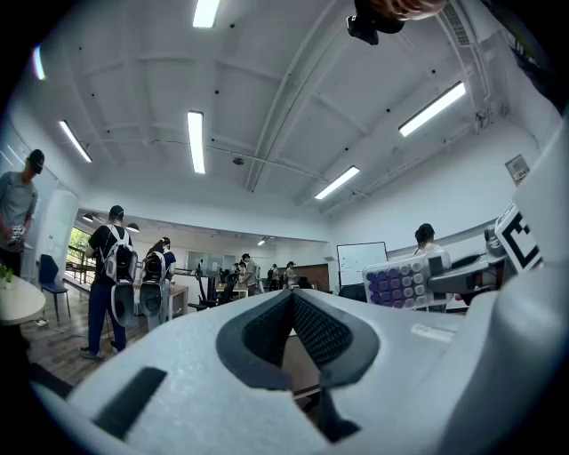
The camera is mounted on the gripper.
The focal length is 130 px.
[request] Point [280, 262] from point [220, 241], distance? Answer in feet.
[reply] About 9.6 feet
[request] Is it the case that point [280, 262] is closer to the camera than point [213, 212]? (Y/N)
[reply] N
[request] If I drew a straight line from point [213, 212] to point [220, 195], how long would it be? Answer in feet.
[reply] About 1.6 feet
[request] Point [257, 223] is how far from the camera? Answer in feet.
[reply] About 11.3 feet
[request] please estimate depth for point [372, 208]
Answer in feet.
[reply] About 10.2 feet
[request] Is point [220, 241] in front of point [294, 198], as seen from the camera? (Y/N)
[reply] N
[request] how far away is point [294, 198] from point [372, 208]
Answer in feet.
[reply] About 7.4 feet
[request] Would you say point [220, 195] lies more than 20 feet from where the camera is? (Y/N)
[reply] N
